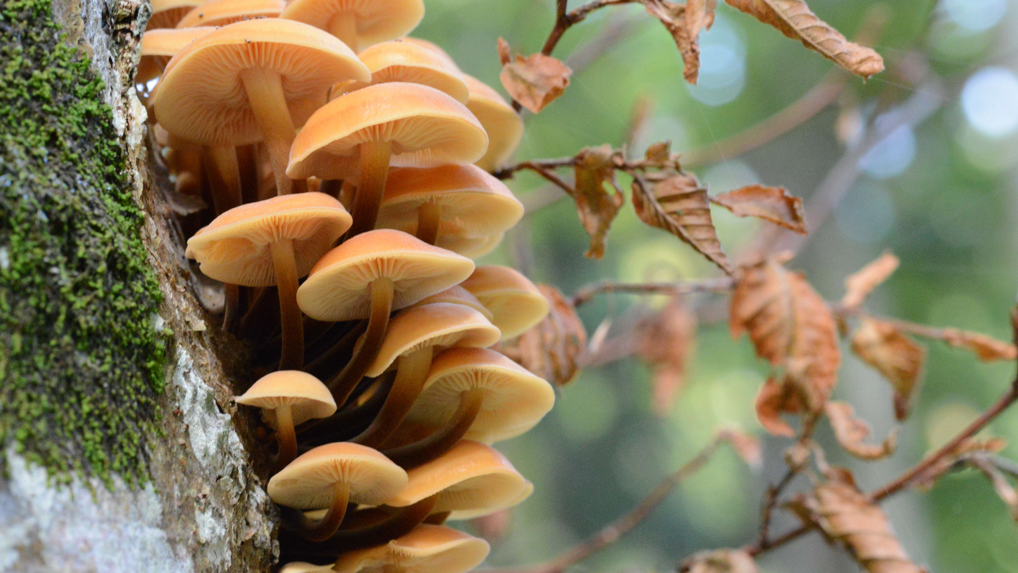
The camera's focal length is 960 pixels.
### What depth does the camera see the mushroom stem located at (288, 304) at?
Roughly 20.7 centimetres from the viewpoint.

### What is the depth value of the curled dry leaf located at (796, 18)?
19.3 centimetres.

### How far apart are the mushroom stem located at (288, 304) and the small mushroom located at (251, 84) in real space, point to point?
I'd say 5.1 centimetres.

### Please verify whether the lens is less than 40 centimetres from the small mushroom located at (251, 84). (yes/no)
yes

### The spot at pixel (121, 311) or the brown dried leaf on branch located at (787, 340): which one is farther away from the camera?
That's the brown dried leaf on branch located at (787, 340).

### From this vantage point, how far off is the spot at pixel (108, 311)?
Somewhere near 16.4 centimetres.

